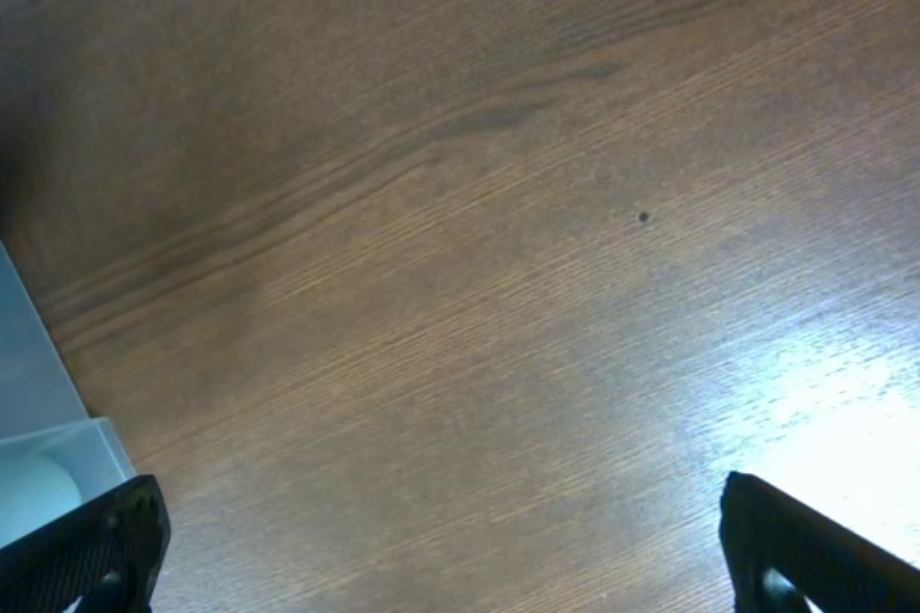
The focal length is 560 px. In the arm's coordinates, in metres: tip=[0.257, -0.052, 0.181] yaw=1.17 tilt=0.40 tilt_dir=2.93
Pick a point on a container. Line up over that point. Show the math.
Container: at (2, 453)
Where the gripper would land: (462, 358)
Error right in the picture ≈ -0.214 m
Error up in the picture ≈ -0.043 m
Picture right, in the arm's axes = (cos(yaw), sin(yaw)) = (cos(1.17), sin(1.17)) = (0.390, 0.921)
Picture up, in the arm's axes = (-sin(yaw), cos(yaw)) = (-0.921, 0.390)
Move = error right * picture right + error up * picture up = -0.214 * (0.390, 0.921) + (-0.043) * (-0.921, 0.390) = (-0.044, -0.214) m
New position = tip + move = (0.257, -0.052) + (-0.044, -0.214) = (0.213, -0.266) m
Length of the move = sqrt((-0.044)^2 + (-0.214)^2) = 0.218 m
Lined up to begin with (within 0.02 m)? 0.218 >= 0.02, so no
